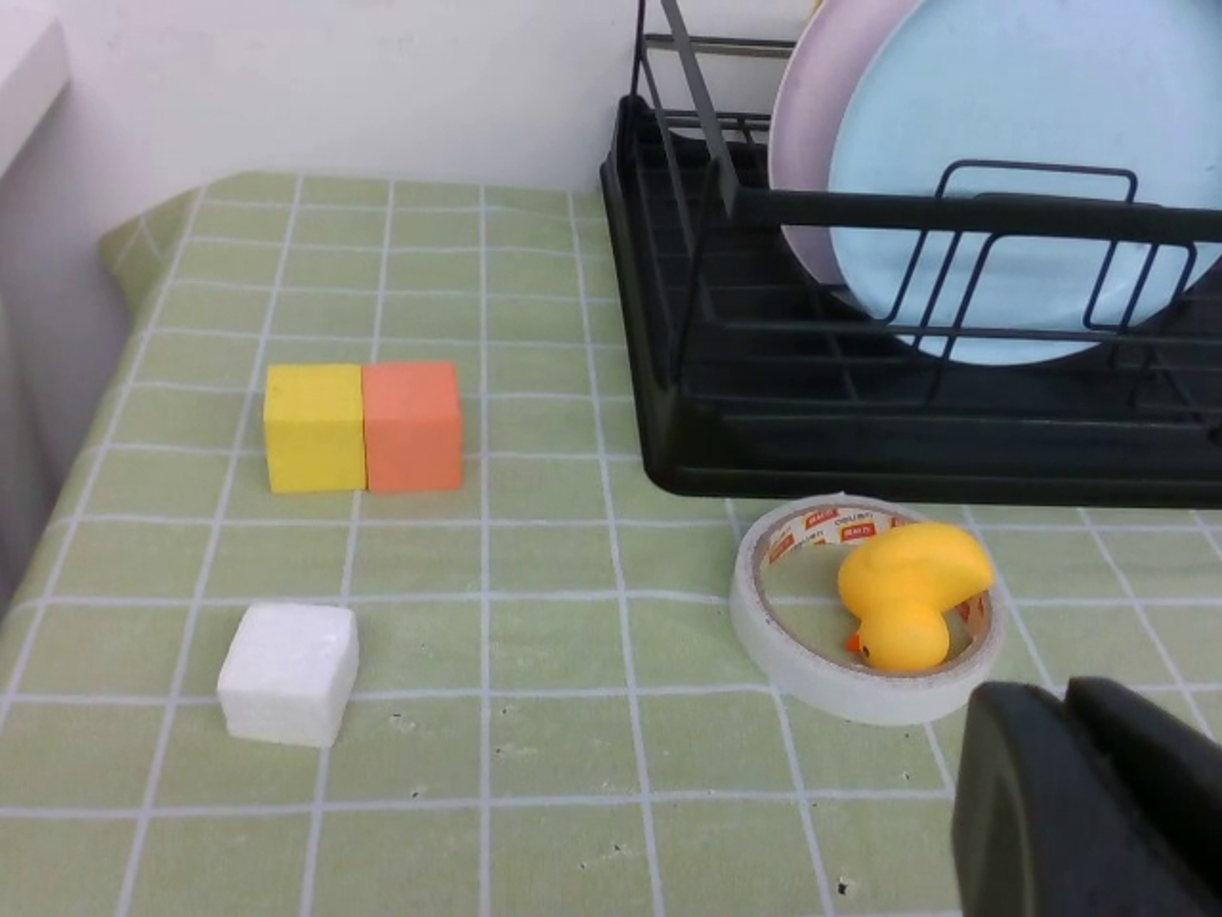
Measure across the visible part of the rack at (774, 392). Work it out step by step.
True size ≈ 27.2 cm
Edge pixels: (613, 245), (1191, 262)
Size in pixels = sqrt((1191 - 613)^2 + (262 - 245)^2) = 578 px
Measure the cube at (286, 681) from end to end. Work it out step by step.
True size ≈ 4.3 cm
Edge pixels: (281, 744), (294, 605)
Size in pixels = sqrt((294 - 281)^2 + (744 - 605)^2) = 140 px
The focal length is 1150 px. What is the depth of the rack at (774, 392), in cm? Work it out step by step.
Depth = focal length * true size / size in pixels = 1150 * 27.2 / 578 = 54.1 cm
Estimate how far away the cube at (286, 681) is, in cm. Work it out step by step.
Depth = focal length * true size / size in pixels = 1150 * 4.3 / 140 = 35.3 cm
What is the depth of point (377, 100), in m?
0.651
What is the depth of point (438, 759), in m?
0.360
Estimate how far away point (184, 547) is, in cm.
42.3
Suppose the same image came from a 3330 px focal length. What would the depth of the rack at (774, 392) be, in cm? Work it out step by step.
Depth = focal length * true size / size in pixels = 3330 * 27.2 / 578 = 156.7 cm
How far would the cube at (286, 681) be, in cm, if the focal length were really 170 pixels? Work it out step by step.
Depth = focal length * true size / size in pixels = 170 * 4.3 / 140 = 5.2 cm
